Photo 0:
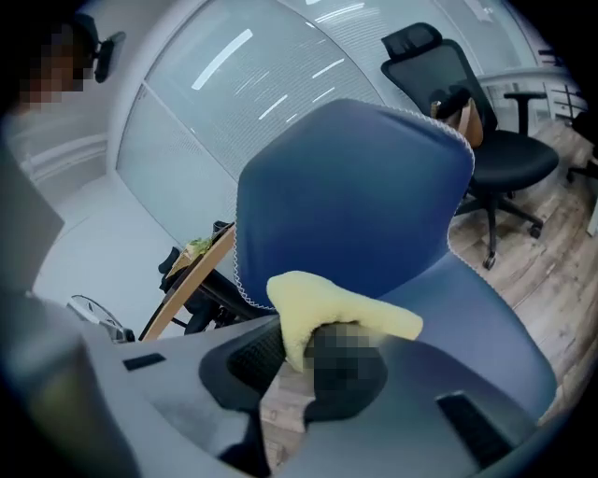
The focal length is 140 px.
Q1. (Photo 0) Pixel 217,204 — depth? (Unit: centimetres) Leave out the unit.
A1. 97.6

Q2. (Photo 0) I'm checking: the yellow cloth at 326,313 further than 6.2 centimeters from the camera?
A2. Yes.

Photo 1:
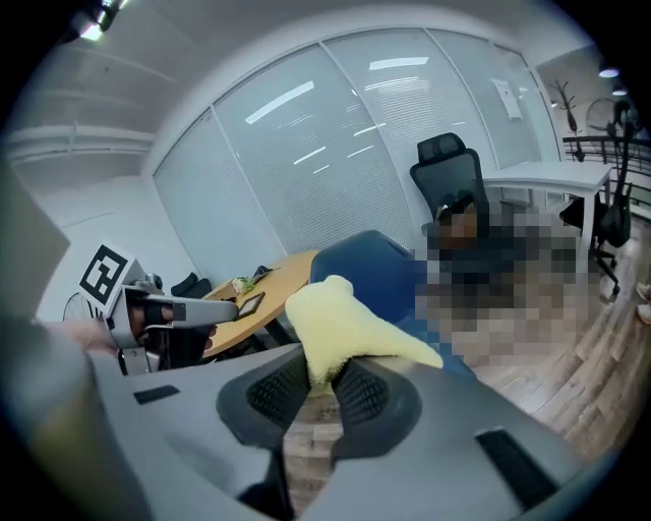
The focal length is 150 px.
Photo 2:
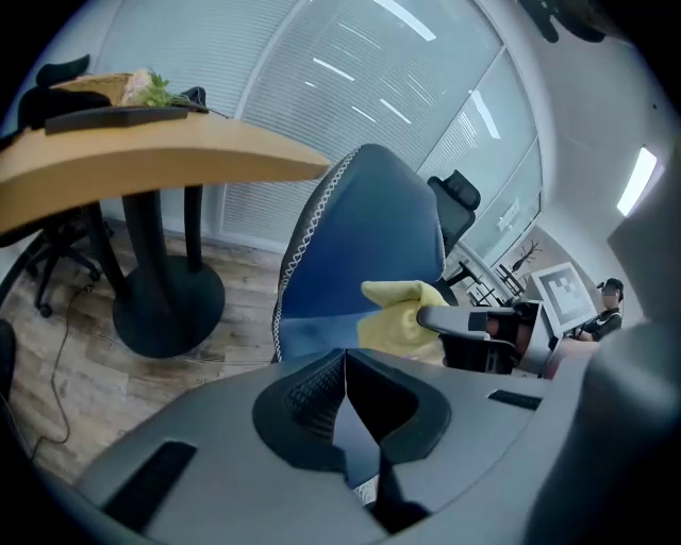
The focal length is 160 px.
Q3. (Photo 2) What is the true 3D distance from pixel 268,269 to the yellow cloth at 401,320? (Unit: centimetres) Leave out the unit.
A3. 93.7

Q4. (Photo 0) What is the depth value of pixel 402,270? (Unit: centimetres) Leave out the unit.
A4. 24.5

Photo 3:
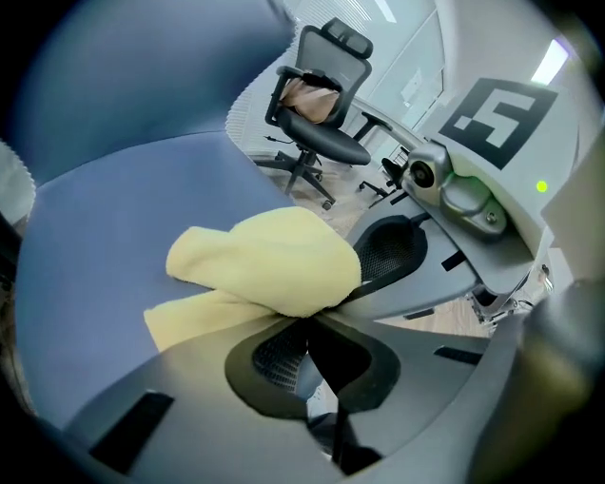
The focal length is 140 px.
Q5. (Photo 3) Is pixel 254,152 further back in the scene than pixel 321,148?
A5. Yes.

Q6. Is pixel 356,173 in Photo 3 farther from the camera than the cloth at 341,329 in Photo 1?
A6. Yes.

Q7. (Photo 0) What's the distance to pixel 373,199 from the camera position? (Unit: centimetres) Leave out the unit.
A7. 19.2

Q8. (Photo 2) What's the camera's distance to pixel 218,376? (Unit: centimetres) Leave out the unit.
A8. 45.8

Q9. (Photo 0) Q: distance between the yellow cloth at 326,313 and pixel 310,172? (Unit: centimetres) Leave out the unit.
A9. 19.3

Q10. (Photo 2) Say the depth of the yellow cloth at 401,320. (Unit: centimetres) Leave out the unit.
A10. 18.0

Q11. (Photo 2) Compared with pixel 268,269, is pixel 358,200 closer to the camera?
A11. Yes.

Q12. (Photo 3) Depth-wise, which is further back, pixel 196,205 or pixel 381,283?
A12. pixel 196,205

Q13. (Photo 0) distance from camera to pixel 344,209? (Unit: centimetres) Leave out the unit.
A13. 20.5

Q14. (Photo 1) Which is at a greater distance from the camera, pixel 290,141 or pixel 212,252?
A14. pixel 212,252

